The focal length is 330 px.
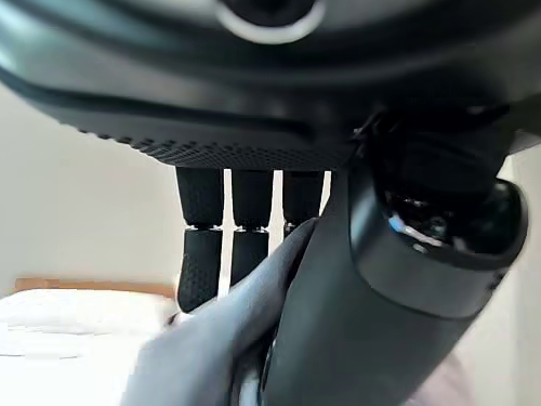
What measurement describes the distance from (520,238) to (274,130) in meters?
0.049

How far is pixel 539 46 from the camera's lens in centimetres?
5.2

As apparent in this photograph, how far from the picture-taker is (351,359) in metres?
0.070

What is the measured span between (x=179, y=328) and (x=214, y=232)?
56mm

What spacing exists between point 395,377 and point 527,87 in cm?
6.3

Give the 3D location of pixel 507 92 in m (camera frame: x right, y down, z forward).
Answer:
(0.041, -0.019, 0.057)

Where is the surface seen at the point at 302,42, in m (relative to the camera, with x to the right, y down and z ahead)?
(0.005, -0.023, 0.050)

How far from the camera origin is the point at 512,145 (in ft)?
0.203

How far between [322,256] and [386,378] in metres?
0.032

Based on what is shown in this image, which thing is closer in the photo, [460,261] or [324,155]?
[460,261]

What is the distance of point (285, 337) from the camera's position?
0.268 ft

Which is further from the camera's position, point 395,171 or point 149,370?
point 149,370

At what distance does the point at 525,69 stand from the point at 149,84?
2.44 inches

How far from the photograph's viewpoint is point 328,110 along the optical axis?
0.060 m

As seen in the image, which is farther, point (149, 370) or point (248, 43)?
point (149, 370)

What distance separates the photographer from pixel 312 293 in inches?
2.88

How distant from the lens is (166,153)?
8.3cm

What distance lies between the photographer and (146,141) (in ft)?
0.241

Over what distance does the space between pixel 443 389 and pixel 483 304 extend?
37 millimetres

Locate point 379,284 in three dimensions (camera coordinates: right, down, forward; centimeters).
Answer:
(2.1, 1.5, 6.1)

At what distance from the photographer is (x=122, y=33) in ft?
0.162
